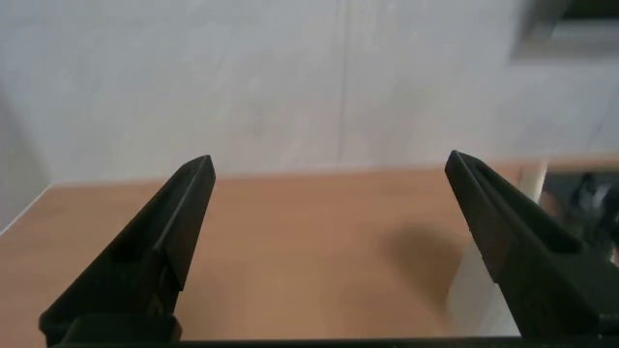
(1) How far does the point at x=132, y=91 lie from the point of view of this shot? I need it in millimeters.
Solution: 745 millimeters
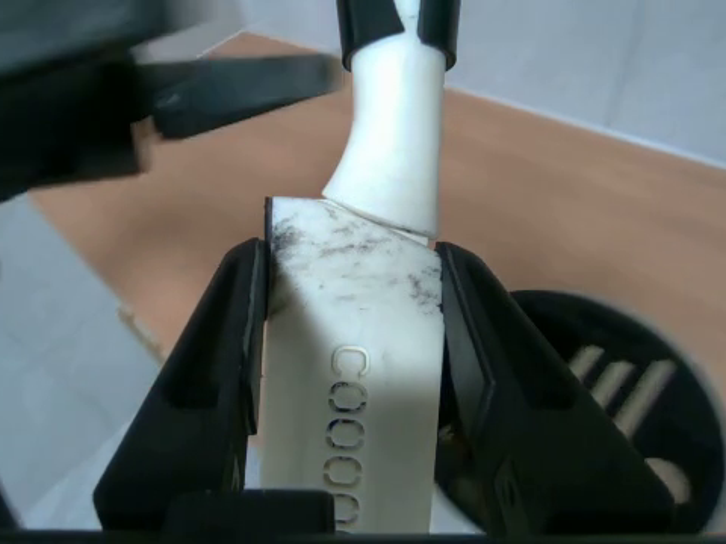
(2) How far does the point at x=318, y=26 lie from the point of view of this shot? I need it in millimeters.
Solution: 955 millimeters
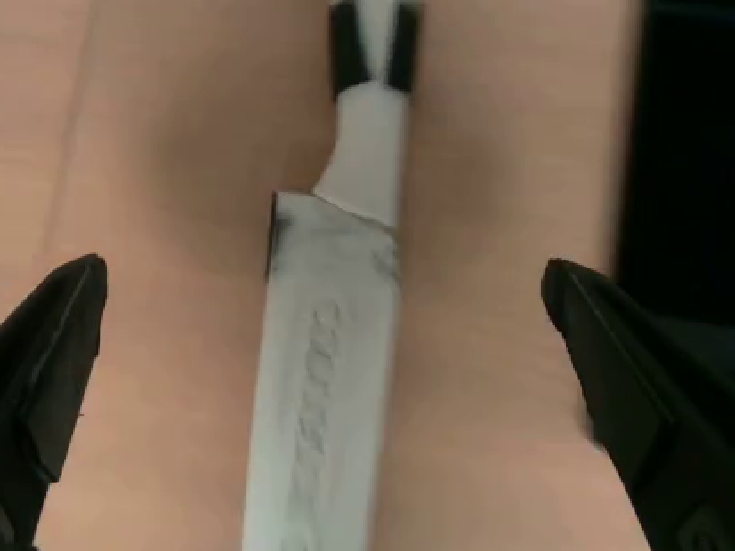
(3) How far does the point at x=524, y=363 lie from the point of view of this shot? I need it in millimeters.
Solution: 225 millimeters
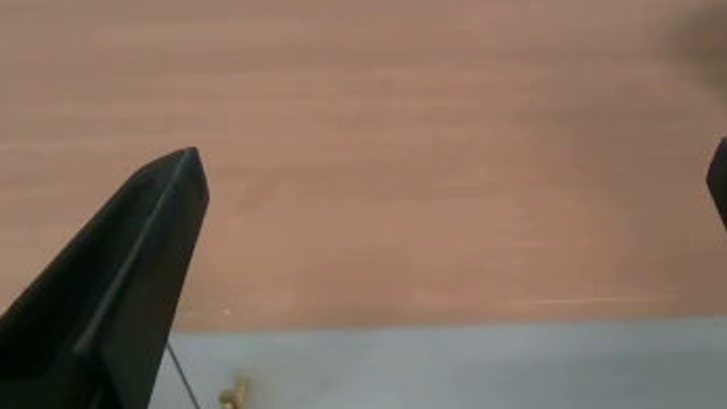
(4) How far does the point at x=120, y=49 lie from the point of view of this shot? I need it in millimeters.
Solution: 593 millimeters
